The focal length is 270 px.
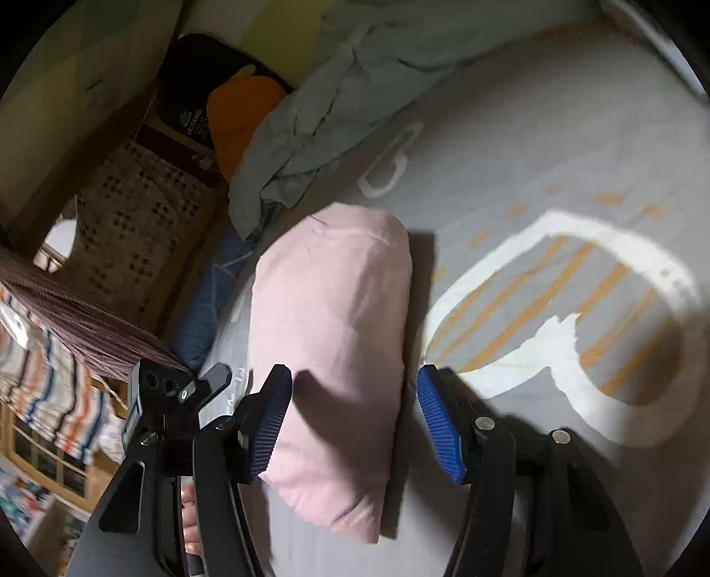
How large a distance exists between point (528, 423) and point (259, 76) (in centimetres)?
113.3

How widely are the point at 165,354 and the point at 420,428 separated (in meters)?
0.670

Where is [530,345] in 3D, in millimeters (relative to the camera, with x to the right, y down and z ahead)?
(67, 17, 88)

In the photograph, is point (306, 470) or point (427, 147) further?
point (427, 147)

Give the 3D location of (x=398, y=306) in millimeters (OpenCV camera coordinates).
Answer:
(23, 4, 141)

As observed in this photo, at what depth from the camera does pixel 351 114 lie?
0.434 metres

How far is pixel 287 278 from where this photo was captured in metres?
0.162

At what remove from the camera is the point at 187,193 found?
3.245 ft

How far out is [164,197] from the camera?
91.0 centimetres

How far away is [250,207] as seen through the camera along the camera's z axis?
26.46 inches

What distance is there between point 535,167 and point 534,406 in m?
0.132

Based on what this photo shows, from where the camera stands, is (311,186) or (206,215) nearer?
(311,186)

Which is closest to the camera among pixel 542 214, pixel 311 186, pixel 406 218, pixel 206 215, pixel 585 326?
pixel 585 326

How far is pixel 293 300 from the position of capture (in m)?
0.150

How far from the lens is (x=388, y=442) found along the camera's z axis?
0.114 meters

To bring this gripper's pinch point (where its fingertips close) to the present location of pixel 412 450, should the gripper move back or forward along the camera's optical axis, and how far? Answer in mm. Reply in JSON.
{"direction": "back", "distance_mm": 19}

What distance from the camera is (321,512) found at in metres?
0.099

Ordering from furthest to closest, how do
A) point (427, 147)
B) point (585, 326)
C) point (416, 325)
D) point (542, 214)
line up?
point (427, 147)
point (416, 325)
point (542, 214)
point (585, 326)

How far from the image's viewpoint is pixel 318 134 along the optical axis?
0.524 m

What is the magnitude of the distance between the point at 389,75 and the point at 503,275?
41.6cm

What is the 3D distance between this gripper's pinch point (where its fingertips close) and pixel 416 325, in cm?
4.3

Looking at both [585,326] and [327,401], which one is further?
[327,401]

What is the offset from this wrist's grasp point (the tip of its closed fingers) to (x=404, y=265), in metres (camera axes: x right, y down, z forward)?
(0.026, -0.056, 0.019)

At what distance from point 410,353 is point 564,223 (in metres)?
0.103

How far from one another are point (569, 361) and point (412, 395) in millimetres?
76

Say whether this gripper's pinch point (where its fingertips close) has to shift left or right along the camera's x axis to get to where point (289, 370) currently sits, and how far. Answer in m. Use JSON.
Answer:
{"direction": "left", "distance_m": 0.031}

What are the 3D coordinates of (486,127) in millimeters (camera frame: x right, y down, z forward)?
(112, -146, 177)
